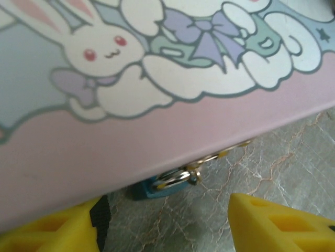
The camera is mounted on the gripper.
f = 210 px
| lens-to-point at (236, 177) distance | 126 millimetres |
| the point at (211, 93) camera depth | 42 millimetres |
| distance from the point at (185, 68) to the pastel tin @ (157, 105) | 11 millimetres |
